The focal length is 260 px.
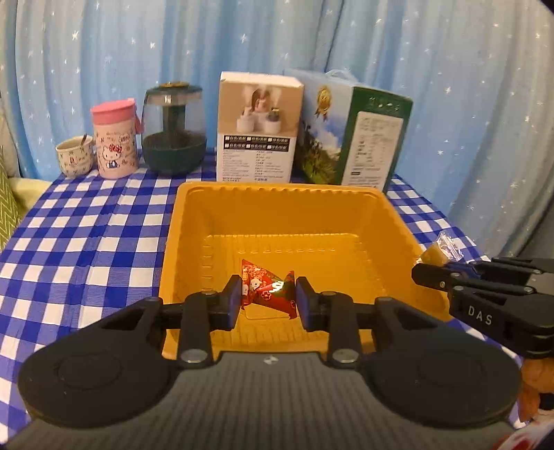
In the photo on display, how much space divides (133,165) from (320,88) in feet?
1.225

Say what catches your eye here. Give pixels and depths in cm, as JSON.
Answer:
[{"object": "green box", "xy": [350, 135], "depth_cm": 35.1}, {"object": "small mug", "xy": [74, 156], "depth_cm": 38.7}, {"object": "red snack packet", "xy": [265, 289], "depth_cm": 14.6}, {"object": "pink Hello Kitty cup", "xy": [114, 138], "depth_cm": 39.3}, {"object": "white box", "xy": [258, 128], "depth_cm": 40.1}, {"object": "orange tray", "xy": [194, 222], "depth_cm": 29.2}]

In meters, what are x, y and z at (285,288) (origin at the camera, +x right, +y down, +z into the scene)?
(0.009, 0.041, 0.148)

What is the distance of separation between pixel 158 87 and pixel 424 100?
2.332ft

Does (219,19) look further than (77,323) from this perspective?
Yes

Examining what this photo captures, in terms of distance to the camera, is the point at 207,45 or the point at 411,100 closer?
the point at 411,100

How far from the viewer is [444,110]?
618 millimetres

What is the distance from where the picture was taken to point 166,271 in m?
0.200

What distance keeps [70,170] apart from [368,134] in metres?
0.551

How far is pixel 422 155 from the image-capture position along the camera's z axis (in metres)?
0.720

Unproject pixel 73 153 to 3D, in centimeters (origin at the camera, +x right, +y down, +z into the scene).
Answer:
(-38.0, -12.8, 38.3)

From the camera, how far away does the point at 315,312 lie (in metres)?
0.095

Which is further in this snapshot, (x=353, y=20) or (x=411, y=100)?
(x=353, y=20)

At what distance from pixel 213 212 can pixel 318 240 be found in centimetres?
14.4

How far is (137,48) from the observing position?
53.6 cm

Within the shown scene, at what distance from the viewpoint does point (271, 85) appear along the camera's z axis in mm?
363

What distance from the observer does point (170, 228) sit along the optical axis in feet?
0.778

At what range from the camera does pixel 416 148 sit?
709mm
